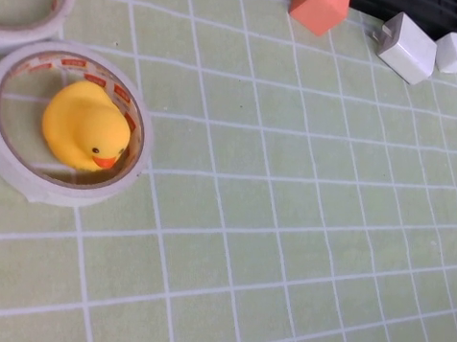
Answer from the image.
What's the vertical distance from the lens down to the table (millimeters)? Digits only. 325
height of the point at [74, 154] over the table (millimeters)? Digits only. 16
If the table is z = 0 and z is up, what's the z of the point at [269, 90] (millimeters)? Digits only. 0
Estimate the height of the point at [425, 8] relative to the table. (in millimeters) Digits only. 29
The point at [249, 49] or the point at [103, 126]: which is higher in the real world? point at [103, 126]
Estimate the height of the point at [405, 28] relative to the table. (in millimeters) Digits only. 28
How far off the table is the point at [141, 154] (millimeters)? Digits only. 17
